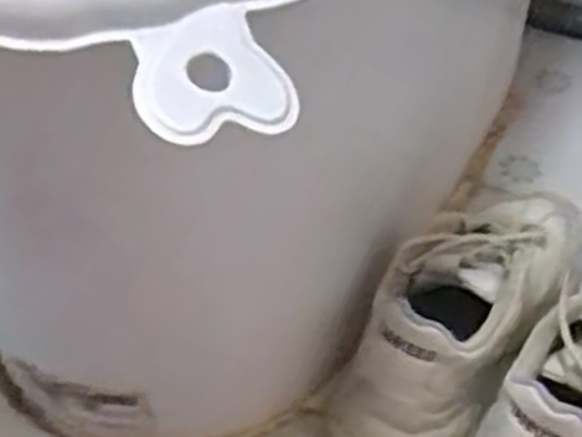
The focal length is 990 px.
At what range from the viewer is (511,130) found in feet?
3.222

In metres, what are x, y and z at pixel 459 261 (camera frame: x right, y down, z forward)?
(0.117, 0.029, 0.677)

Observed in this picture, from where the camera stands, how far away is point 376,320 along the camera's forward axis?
64.7cm

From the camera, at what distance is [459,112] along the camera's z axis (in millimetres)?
1351

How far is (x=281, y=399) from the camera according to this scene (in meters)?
0.755

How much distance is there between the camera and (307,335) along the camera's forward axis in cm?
71.0

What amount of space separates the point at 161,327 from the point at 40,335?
77 millimetres

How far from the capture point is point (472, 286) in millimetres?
679

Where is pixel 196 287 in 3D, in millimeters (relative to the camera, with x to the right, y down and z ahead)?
(-59, 44, 626)

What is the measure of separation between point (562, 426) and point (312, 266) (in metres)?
0.188

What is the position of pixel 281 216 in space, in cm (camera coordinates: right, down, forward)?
(-0.6, -0.1, 59.1)

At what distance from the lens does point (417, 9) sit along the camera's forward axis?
127.0cm

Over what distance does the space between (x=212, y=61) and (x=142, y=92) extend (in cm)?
3.1

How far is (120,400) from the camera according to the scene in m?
0.651

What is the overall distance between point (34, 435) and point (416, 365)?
28.1 centimetres

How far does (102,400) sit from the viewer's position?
2.150 ft

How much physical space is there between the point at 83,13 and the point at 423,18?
95.6cm
